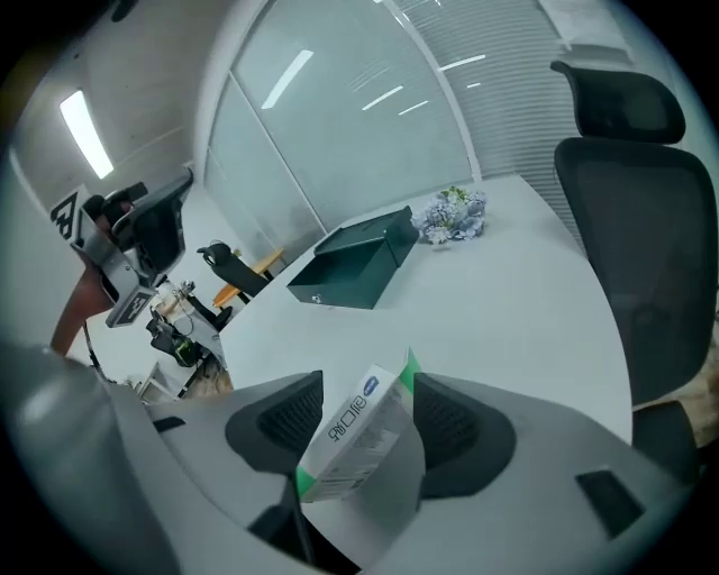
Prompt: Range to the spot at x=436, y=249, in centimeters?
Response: Roughly 34.5 cm from the viewpoint.

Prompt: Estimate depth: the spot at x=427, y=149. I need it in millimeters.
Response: The depth is 641 mm.

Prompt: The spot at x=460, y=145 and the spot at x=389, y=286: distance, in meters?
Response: 0.778 m

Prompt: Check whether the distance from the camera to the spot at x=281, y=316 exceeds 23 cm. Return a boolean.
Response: true

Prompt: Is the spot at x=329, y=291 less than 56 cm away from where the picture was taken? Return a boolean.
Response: true

